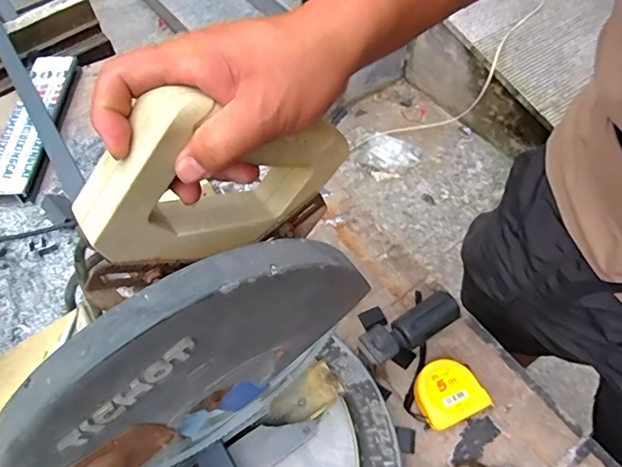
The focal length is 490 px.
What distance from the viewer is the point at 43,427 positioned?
9.17 inches

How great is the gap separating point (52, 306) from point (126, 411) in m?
0.445

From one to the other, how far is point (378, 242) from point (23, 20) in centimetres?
82.6

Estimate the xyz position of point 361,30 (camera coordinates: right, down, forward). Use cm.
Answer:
(3.0, -12.2, 29.0)

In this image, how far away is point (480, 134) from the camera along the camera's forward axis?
1.742 meters

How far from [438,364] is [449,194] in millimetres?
1122

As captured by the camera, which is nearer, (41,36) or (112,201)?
(112,201)

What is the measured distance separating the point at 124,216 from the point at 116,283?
0.192ft

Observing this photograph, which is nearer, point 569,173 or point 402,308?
point 569,173

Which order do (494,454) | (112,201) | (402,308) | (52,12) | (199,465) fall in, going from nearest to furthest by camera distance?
1. (112,201)
2. (199,465)
3. (494,454)
4. (402,308)
5. (52,12)

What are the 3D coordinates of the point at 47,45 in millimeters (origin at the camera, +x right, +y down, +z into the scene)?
(-543, -389, 971)

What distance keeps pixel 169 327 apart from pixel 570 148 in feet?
1.610

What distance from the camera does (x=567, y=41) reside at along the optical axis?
63.12 inches

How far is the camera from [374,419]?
20.10 inches

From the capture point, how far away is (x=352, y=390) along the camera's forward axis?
0.527m

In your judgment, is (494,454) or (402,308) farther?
(402,308)

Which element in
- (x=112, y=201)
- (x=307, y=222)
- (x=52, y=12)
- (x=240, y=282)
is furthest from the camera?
(x=52, y=12)

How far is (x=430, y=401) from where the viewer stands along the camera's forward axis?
54.0 cm

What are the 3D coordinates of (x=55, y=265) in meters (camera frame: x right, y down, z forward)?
(-0.368, 0.047, 0.688)

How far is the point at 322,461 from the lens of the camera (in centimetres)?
47.2

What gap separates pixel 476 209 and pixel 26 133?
4.111 feet

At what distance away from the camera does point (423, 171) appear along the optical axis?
166.5 centimetres

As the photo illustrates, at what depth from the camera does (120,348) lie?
228mm
